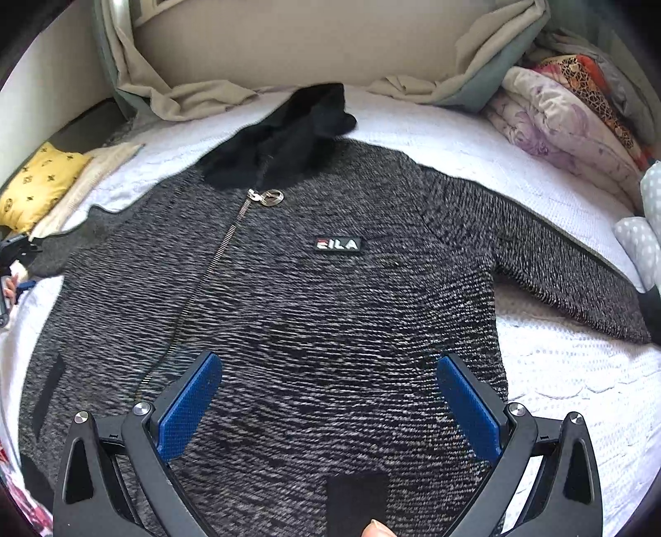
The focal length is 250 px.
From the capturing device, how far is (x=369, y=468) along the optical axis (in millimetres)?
110

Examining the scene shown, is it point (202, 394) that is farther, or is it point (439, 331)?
point (439, 331)

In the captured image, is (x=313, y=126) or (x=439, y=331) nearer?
(x=439, y=331)

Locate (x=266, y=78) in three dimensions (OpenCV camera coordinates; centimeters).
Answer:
(-21.0, -69.3, 65.1)

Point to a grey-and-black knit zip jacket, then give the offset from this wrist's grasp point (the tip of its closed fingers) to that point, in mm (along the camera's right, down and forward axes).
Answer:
(330,297), offset (1, -23, 73)

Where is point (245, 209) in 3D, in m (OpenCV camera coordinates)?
(-0.107, -0.092, 0.308)

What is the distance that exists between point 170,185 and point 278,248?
26.9 cm

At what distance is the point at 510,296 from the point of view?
183 millimetres

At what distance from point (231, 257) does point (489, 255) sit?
0.24 m

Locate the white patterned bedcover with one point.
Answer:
[571, 371]

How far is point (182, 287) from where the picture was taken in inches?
9.01

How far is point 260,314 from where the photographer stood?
198 millimetres

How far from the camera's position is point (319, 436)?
13.1 centimetres

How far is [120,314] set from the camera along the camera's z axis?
0.662 ft

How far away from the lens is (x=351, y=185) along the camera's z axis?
0.967 ft

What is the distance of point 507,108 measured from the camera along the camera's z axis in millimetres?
401

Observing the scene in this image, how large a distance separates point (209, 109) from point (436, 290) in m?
0.79

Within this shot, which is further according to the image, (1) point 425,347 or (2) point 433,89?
(2) point 433,89

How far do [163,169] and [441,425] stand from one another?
1.939 ft
